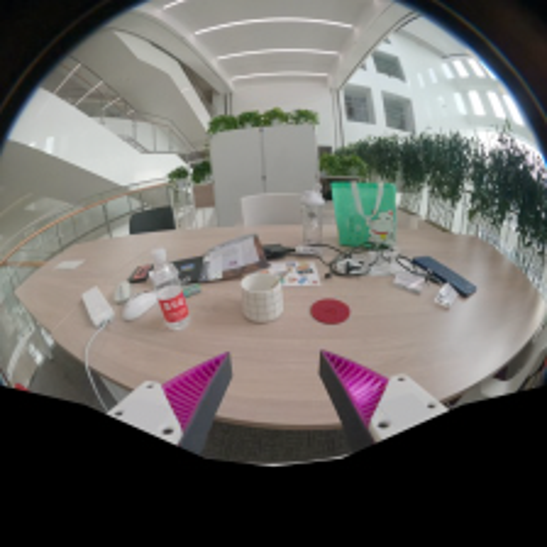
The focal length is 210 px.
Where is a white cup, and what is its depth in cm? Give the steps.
Position in the image: (262, 296)
Edges: (242, 297), (282, 297)
Size in the image = 282 - 242 = 40 px
Physical size: about 7.9 cm
Depth = focal length * physical size / size in the image = 210 * 7.9 / 40 = 41.5 cm
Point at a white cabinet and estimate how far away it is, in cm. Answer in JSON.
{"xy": [264, 167], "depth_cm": 273.2}
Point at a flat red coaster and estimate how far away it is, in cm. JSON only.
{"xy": [330, 311], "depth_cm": 46.0}
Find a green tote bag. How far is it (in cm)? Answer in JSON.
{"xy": [355, 213], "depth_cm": 74.0}
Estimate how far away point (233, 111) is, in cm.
592.3
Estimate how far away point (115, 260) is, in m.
0.820
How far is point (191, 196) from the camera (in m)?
3.201
